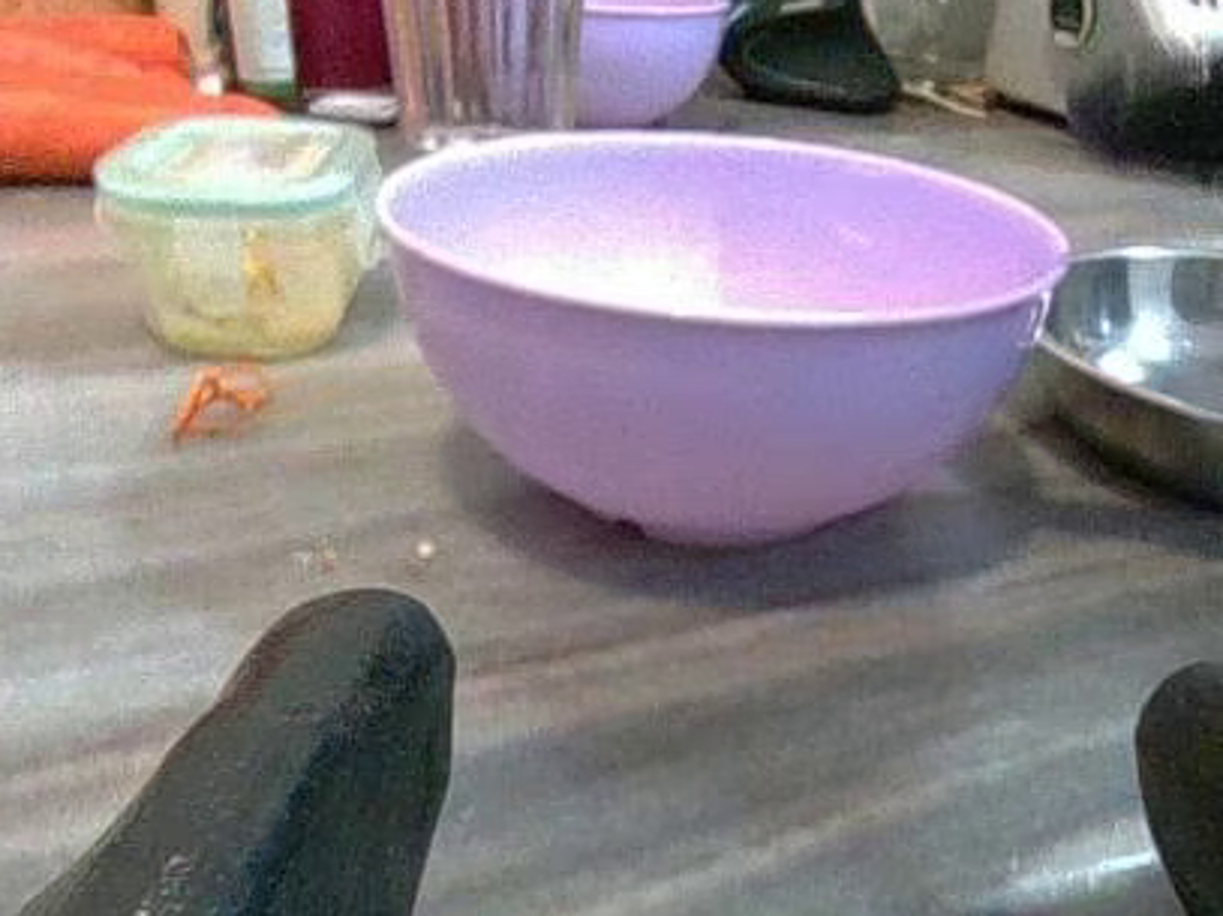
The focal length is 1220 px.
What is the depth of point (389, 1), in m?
0.408
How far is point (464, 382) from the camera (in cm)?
23.5
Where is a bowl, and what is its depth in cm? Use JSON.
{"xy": [728, 337], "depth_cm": 19.8}
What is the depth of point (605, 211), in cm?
30.1
